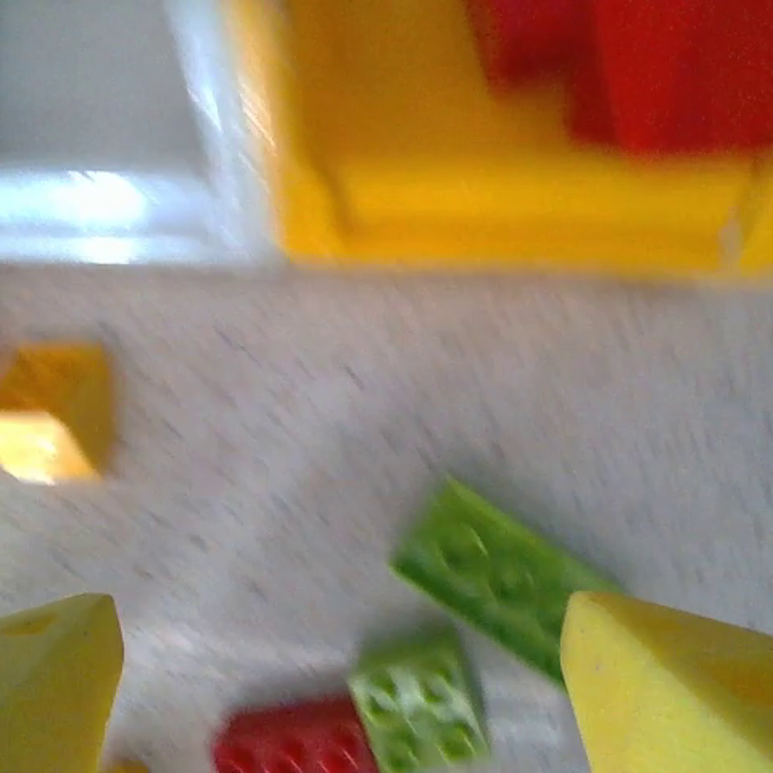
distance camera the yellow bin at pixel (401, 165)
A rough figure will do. About 141 mm
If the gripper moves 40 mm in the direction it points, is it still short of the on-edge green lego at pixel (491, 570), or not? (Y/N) Y
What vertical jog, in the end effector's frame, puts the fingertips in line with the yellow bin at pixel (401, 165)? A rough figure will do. Up by 56 mm
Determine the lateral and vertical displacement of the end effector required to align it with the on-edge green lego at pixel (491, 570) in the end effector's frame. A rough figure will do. Right by 43 mm and down by 50 mm
